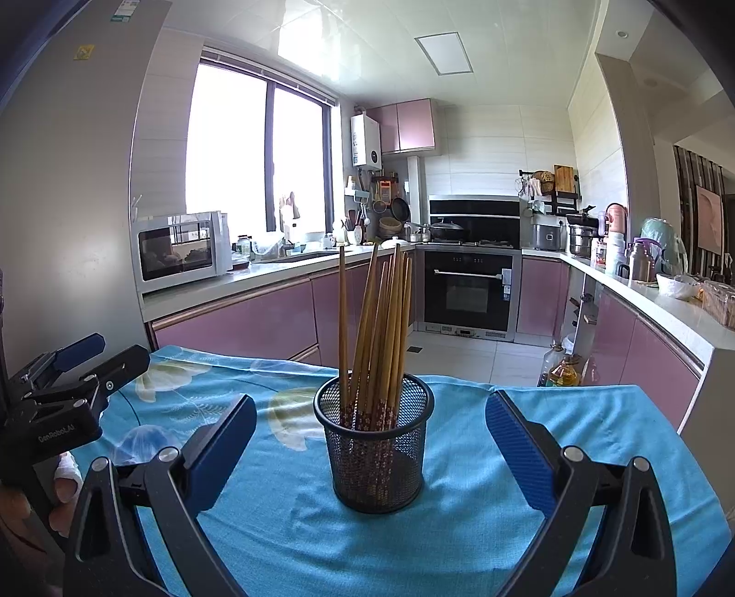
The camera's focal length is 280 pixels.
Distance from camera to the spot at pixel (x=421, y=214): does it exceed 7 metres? no
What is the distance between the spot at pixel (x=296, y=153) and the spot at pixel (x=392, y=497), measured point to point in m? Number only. 2.38
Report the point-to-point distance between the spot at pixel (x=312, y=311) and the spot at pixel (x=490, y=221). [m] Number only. 2.00
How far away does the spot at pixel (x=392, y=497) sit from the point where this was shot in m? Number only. 0.20
